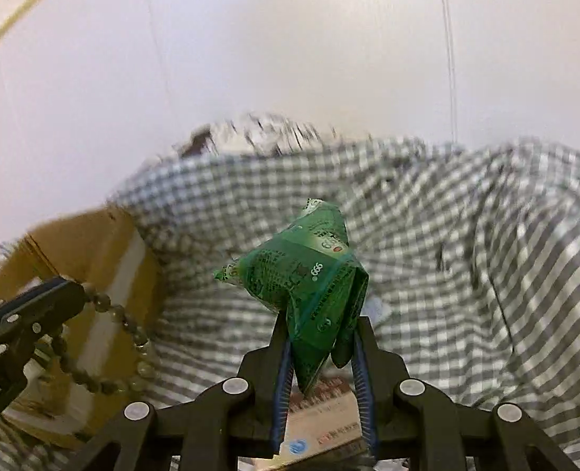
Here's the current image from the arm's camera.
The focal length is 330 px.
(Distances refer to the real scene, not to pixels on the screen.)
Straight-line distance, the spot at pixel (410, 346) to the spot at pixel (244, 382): 27.6 cm.
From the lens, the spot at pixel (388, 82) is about 38.4 cm away.
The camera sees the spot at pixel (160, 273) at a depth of 45.4 cm.
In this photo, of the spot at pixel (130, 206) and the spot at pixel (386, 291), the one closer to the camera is the spot at pixel (386, 291).
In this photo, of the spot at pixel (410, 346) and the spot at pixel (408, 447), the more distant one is the spot at pixel (410, 346).
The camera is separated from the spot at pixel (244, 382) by 7.7 cm.
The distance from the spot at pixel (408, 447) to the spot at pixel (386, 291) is 31.6 cm.
